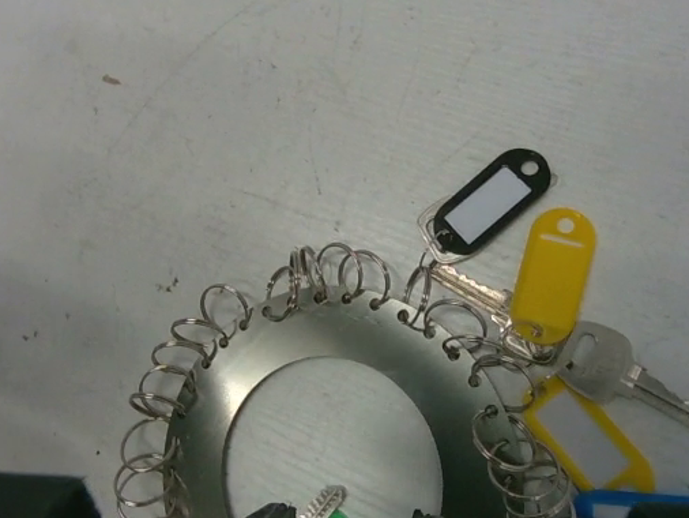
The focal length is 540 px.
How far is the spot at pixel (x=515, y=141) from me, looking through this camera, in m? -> 0.191 m
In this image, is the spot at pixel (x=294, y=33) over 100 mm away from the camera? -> yes
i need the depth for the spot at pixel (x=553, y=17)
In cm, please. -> 19.3 cm
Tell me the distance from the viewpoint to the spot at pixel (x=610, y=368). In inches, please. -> 6.7 in
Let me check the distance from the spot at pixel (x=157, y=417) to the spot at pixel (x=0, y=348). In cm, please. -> 9.2 cm
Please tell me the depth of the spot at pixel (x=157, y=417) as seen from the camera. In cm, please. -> 21.9 cm
